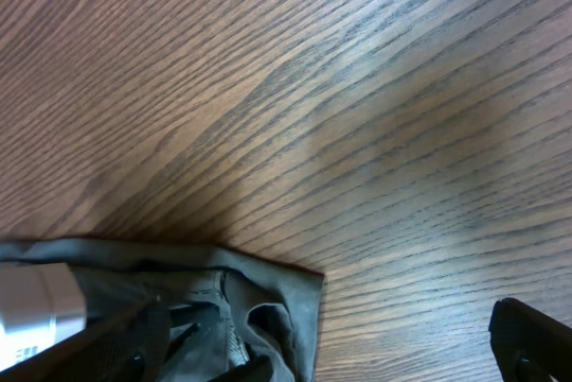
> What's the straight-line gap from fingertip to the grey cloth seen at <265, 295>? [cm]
13.5
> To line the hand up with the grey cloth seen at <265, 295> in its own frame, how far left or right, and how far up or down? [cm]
left by 4.2; down by 8.1
